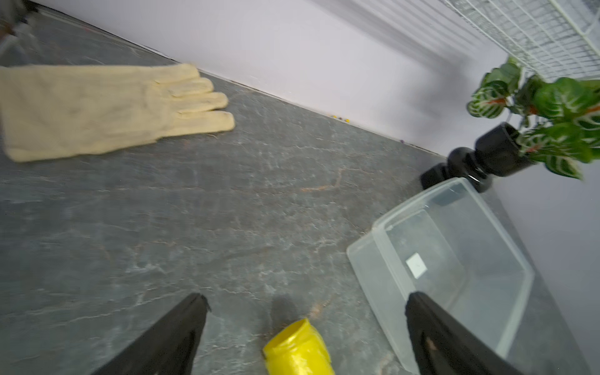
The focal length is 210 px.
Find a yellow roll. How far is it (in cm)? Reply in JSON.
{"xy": [297, 349], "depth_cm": 20.7}
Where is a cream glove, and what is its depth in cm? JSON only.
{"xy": [97, 110], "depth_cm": 26.9}
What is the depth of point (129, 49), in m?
0.34
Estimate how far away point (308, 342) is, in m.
0.21
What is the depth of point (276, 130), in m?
0.40
